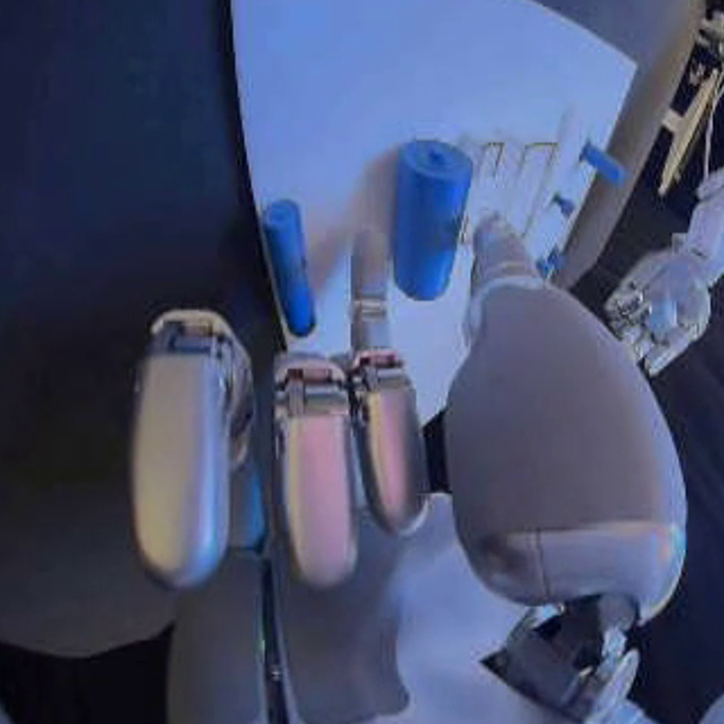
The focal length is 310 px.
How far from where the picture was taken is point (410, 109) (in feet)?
0.368

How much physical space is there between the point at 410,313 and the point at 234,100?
157 mm

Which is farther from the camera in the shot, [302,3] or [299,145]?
[299,145]

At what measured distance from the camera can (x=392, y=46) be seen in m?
0.089

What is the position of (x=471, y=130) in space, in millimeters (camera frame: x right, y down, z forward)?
(55, -100, 135)

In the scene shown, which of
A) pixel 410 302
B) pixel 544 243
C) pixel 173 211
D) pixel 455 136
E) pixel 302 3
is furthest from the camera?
pixel 544 243

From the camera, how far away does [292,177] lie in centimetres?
10.7

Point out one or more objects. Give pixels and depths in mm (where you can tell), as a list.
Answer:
- cylinder (433,218): 118 mm
- board (390,78): 98 mm
- thin blue rod (288,261)

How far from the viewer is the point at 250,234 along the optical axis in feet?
0.372

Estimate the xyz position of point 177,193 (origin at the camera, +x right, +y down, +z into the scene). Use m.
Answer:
(-0.064, -0.042, 0.088)

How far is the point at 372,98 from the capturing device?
10.1cm

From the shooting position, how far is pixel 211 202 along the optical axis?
0.096m

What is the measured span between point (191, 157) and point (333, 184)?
0.188 ft

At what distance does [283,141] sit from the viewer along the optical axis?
96 mm

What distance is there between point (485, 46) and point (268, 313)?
0.481ft

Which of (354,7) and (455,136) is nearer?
(354,7)

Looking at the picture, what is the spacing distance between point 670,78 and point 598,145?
13.17 inches

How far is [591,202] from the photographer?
0.329m
